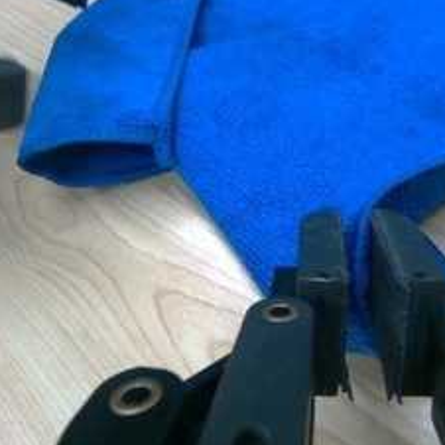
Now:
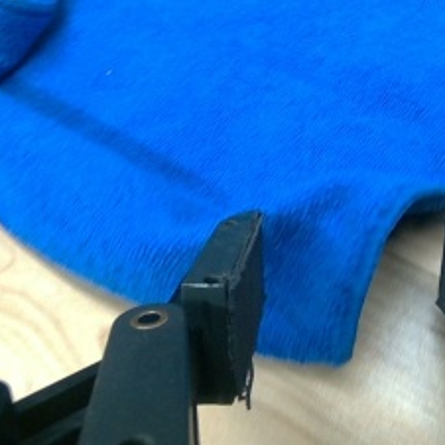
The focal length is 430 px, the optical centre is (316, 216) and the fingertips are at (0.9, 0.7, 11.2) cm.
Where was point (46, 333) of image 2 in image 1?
[103, 289]
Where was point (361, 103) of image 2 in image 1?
[415, 109]
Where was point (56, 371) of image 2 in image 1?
[111, 323]
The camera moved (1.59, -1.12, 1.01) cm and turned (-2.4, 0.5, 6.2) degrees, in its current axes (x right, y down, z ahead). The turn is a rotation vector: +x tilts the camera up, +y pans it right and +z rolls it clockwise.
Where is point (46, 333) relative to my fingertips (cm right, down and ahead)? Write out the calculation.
In image 1: (103, 289)
Lens distortion: small
With the camera's turn undone = (103, 289) rotated by (2.4, -0.5, -6.2) degrees = (108, 294)
Shift in x = 108 - 46 = 62 px
Pixels from centre = 108 - 316 = -208 px
Depth = (focal length · move right - pixels from centre · move ahead) / shift = (430 · 1.59 - (-208) · 1.01) / 62 = (683.7 - (-210.08)) / 62 = 893.78 / 62 = 14.4 cm
Right of the camera = (x - centre x) · depth / focal length = (46 - 316) · 14.4 / 430 = -9.0 cm
Down from the camera = (y - centre y) · depth / focal length = (333 - 216) · 14.4 / 430 = 3.9 cm
Offset = (right, down, depth) - fingertips = (-9.0, 3.9, 14.4) - (0.9, 0.7, 11.2) = (-9.9, 3.2, 3.2) cm
Between the fingers? no
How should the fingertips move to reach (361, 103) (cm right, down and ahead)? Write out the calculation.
In image 1: (415, 109)
Lens distortion: small
With the camera's turn undone = (415, 109) rotated by (2.4, -0.5, -6.2) degrees = (399, 80)
Shift in x = 399 - 361 = 38 px
Pixels from centre = 399 - 316 = 83 px
Depth = (focal length · move right - pixels from centre · move ahead) / shift = (430 · 1.59 - 83 · 1.01) / 38 = (683.7 - 83.83) / 38 = 599.87 / 38 = 15.8 cm
Right of the camera = (x - centre x) · depth / focal length = (361 - 316) · 15.8 / 430 = 1.7 cm
Down from the camera = (y - centre y) · depth / focal length = (103 - 216) · 15.8 / 430 = -4.2 cm
Offset = (right, down, depth) - fingertips = (1.7, -4.2, 15.8) - (0.9, 0.7, 11.2) = (0.8, -4.9, 4.6) cm
Between the fingers? no
